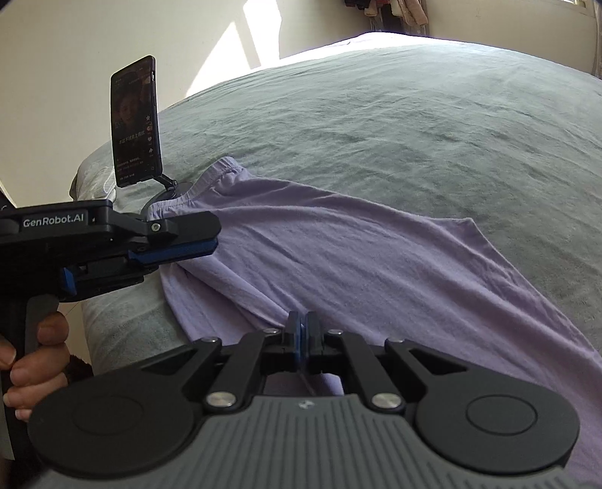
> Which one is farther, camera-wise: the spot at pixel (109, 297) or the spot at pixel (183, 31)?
the spot at pixel (183, 31)
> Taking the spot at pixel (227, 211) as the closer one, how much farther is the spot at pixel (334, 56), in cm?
around 65.9 centimeters
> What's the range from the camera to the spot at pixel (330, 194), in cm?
around 23.7 centimeters
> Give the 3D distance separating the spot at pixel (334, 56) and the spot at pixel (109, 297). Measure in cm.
around 107.8 centimeters
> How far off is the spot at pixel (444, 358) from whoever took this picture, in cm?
around 7.1 centimeters
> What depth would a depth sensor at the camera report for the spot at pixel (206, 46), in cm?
around 137.1 centimeters
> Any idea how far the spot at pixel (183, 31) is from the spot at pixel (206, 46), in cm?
around 19.8 centimeters
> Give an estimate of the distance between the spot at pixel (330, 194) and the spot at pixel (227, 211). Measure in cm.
around 9.3 centimeters
